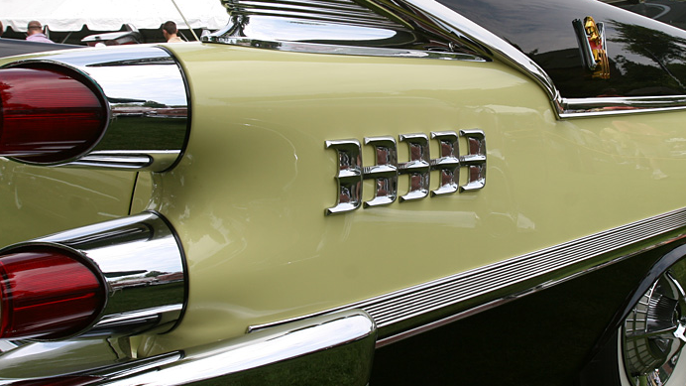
Give the depth of the chrome tail light bezel at (128, 106) relative to the camera. Tell me briefly. The chrome tail light bezel at (128, 106) is at a depth of 116.5 cm.
Does the chrome tail light bezel at (128, 106) have a width larger than 50 cm? No.
